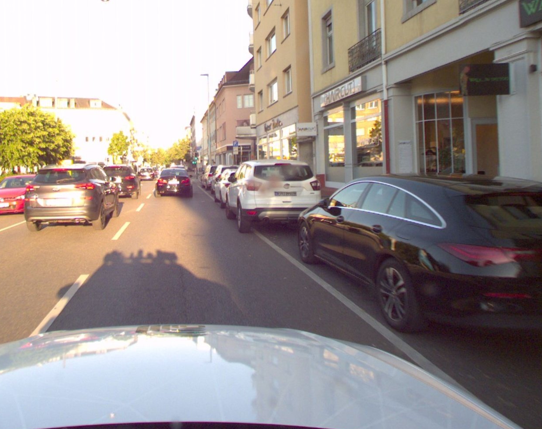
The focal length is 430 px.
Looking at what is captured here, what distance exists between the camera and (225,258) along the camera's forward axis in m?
7.08

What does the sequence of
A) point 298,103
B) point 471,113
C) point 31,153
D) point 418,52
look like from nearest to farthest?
point 418,52
point 471,113
point 298,103
point 31,153

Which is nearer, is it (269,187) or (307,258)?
(307,258)

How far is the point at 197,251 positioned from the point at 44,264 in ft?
8.51

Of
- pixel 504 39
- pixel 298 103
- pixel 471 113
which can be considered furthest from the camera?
pixel 298 103

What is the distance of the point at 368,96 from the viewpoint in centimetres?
1543

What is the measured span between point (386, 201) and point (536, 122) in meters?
5.67

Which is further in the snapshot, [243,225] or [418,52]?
[418,52]

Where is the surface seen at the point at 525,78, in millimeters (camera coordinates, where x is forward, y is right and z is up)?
(8943, 4480, 2514)

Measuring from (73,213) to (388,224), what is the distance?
7103 mm

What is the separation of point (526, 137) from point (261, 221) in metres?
5.15

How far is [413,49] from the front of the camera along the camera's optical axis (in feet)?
40.2

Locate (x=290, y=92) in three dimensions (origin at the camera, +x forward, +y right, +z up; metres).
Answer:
(23.63, 0.94, 6.55)

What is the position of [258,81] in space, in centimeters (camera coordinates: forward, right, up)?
(3162, -104, 978)

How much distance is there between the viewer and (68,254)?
22.8 feet

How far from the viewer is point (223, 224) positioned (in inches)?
447

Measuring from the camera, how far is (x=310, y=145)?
2288cm

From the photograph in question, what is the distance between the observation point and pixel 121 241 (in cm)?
840

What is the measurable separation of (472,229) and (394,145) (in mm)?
10264

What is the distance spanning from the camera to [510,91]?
923 cm

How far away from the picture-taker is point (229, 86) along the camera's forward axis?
50382 mm

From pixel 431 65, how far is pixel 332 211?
737cm

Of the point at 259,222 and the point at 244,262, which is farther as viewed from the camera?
the point at 259,222
